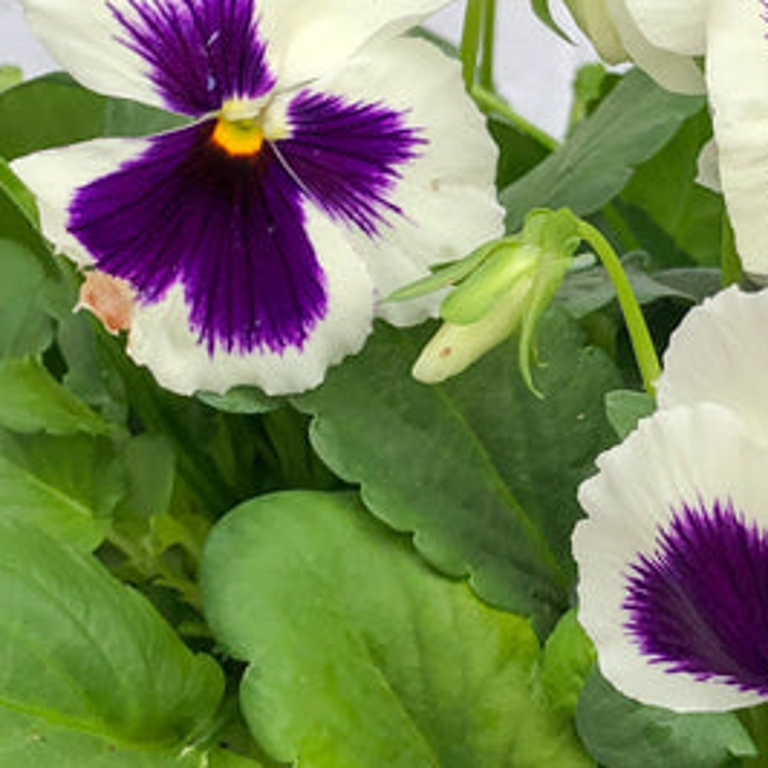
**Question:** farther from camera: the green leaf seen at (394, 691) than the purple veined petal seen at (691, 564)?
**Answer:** Yes

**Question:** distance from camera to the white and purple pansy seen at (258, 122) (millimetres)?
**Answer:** Maybe 489 millimetres.

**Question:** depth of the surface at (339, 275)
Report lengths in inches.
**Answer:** About 18.9 inches.

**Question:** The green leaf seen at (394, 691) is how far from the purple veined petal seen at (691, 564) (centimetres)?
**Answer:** About 8.3 centimetres apart.

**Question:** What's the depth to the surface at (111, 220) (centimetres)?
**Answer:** About 48.0 centimetres.

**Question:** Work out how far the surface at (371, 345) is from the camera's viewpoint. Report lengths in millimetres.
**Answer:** Maybe 500 millimetres.

